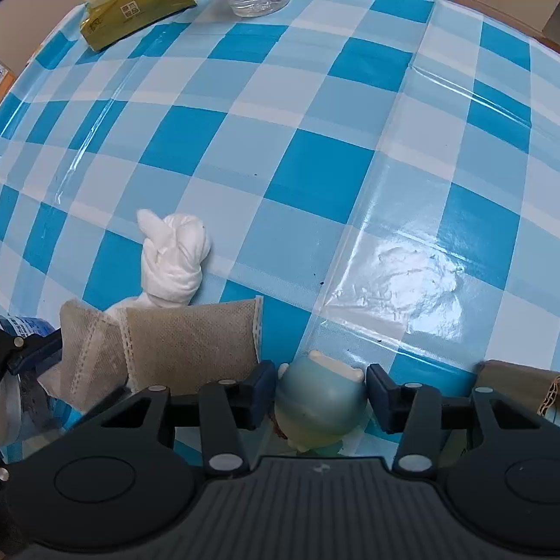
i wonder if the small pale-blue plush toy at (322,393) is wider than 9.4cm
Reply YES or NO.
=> NO
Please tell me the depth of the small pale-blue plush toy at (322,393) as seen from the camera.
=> about 136mm
